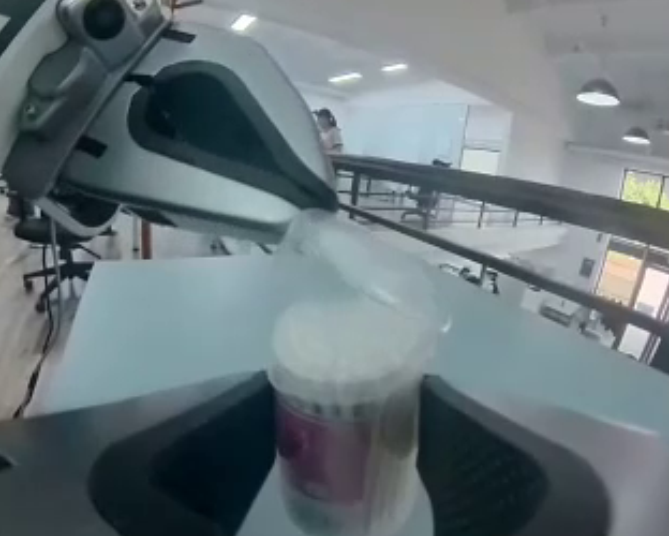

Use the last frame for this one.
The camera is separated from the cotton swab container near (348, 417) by 0.3 ft.
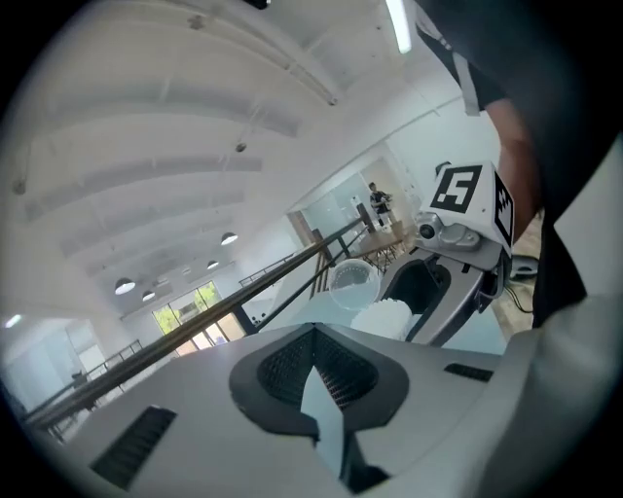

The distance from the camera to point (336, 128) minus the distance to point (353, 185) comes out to -5.6 ft.
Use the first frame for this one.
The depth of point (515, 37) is 11.9 ft.
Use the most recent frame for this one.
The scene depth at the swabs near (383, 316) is 0.4 ft.
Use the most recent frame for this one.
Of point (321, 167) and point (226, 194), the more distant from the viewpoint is point (226, 194).
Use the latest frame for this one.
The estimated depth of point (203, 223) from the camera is 13.7 ft.
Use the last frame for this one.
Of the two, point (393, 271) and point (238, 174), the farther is point (238, 174).
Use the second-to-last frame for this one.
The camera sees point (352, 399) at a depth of 0.3 ft.
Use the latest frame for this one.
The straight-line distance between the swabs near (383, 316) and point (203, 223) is 18.0 ft.
